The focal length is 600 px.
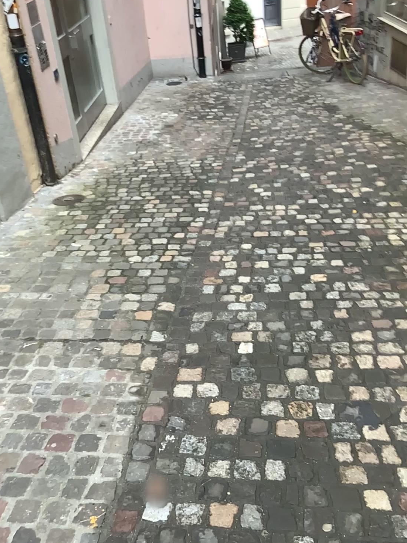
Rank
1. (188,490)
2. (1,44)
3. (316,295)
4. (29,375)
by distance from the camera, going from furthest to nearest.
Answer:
(1,44) → (316,295) → (29,375) → (188,490)

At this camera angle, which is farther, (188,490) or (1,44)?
(1,44)

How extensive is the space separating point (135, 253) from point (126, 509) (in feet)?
6.52

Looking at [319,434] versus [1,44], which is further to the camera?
[1,44]

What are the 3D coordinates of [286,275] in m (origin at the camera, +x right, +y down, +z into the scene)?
(0.47, 0.02, 3.38)

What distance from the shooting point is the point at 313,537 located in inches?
72.2

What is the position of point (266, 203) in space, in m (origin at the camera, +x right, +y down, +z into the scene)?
(0.47, -0.51, 4.41)

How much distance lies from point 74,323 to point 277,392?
3.70 feet

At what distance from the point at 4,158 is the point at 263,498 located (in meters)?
3.32

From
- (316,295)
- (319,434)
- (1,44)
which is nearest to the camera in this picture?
(319,434)

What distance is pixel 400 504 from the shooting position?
192 centimetres

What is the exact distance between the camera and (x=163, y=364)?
2680 millimetres

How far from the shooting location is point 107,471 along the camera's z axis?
83.5 inches

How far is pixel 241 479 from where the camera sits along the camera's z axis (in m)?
2.06

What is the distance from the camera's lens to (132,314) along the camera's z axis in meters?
3.08

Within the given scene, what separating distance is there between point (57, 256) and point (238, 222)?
1.24m

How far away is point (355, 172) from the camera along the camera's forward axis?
492 cm

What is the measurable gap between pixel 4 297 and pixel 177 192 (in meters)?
1.92

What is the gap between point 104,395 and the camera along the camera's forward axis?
2.50 m

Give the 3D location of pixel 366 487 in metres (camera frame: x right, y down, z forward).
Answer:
(0.53, 0.70, 1.99)

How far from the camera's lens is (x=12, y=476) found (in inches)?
83.2

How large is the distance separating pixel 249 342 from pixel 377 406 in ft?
2.25

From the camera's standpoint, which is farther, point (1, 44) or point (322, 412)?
point (1, 44)
